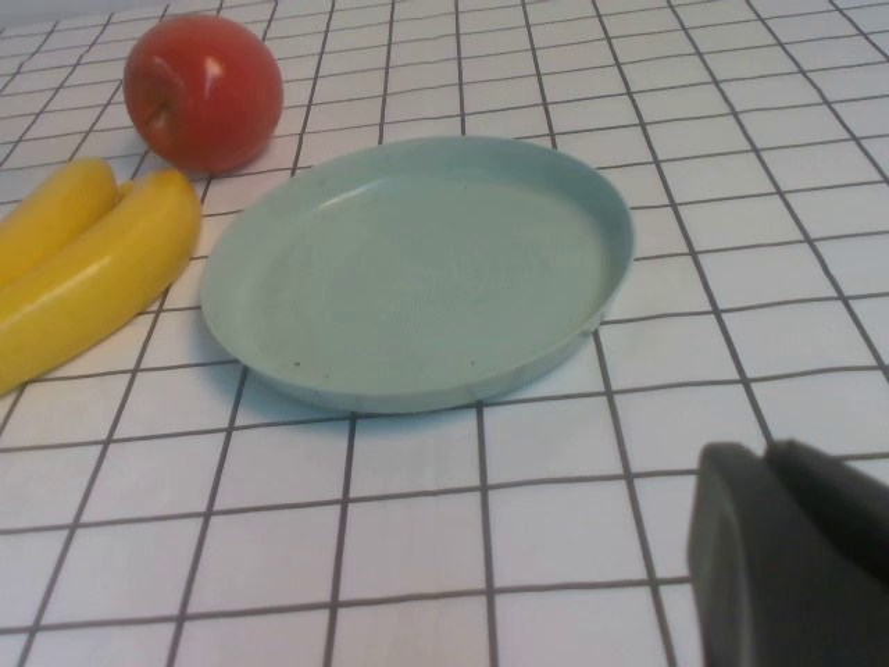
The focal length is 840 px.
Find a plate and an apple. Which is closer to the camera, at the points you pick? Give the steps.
Plate: at (421, 274), depth ≈ 39.5 cm
Apple: at (202, 79), depth ≈ 43.5 cm
Depths: 39.5 < 43.5
Closer to the camera: plate
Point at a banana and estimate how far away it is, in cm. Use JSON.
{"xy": [85, 292], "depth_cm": 37.2}
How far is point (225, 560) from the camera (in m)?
0.292
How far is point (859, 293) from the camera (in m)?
0.353
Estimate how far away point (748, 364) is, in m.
0.331
